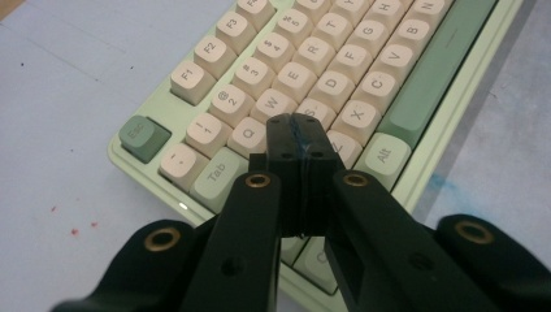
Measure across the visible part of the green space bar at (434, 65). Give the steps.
True size ≈ 1.7 cm
Edge pixels: (421, 57), (454, 76)
Size in pixels = √((454 - 421)² + (76 - 57)²) = 38 px
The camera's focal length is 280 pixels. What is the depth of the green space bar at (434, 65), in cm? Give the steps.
Distance from the camera = focal length · true size / size in pixels = 280 · 1.7 / 38 = 12.5 cm
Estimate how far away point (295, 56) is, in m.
0.146
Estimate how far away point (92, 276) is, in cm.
14.7
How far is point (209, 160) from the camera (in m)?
0.132
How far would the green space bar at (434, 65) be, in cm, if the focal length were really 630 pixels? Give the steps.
Distance from the camera = focal length · true size / size in pixels = 630 · 1.7 / 38 = 28.2 cm
